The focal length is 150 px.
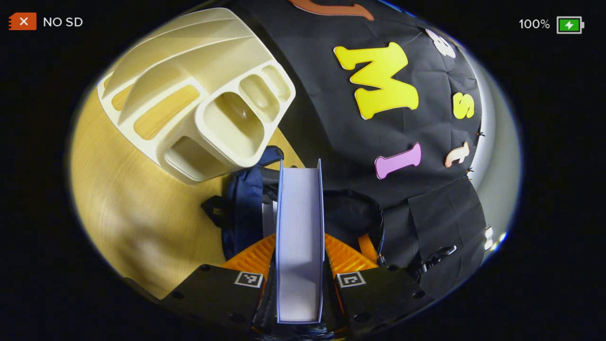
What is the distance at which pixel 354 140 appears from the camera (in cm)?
59.8

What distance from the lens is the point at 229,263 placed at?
7.5cm

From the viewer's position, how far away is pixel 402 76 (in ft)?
1.16

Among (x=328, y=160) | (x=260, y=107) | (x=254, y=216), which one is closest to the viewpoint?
(x=260, y=107)

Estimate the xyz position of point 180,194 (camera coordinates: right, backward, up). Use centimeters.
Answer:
(-20.3, -18.7, -4.2)

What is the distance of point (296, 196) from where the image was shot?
0.401 ft

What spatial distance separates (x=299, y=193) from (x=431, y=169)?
864 millimetres

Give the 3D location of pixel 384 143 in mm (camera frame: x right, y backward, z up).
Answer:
(367, -584, 146)

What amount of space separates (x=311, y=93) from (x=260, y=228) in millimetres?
503

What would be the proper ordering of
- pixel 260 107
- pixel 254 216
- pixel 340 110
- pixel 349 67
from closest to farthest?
pixel 260 107
pixel 254 216
pixel 349 67
pixel 340 110

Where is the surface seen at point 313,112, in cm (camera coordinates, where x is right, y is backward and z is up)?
(4.2, -52.6, 25.9)

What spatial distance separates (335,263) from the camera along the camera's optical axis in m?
0.08

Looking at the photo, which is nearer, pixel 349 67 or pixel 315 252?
pixel 315 252

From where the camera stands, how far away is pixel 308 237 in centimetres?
10.5

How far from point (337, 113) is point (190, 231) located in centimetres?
59.8

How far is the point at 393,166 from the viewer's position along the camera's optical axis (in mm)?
635

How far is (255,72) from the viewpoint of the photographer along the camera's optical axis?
0.616 ft

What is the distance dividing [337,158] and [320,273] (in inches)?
25.20

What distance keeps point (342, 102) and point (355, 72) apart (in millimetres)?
143

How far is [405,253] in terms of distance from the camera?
0.81 m

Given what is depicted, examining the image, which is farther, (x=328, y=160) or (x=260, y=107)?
(x=328, y=160)

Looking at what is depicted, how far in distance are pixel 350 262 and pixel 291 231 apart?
0.05m

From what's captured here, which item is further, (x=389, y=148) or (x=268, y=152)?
(x=389, y=148)
